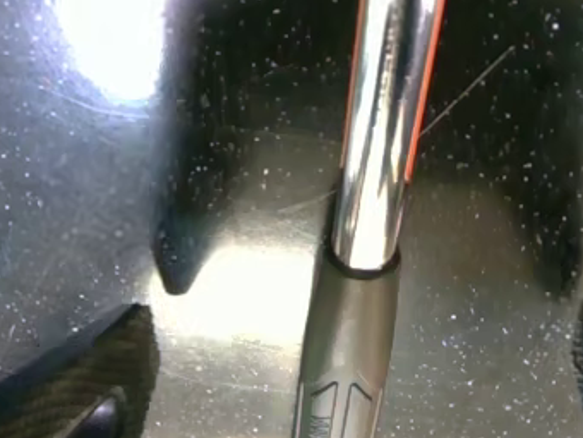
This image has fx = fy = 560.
**If I want the jaws centered on the hammer at (395, 31) vertically in the wrist view, how far up or down do I go? Use centimetres.**
5.2 centimetres up

**What's the left-right separation from the fingertips to the hammer at (395, 31)? Use centimetres.**
0.4 centimetres right

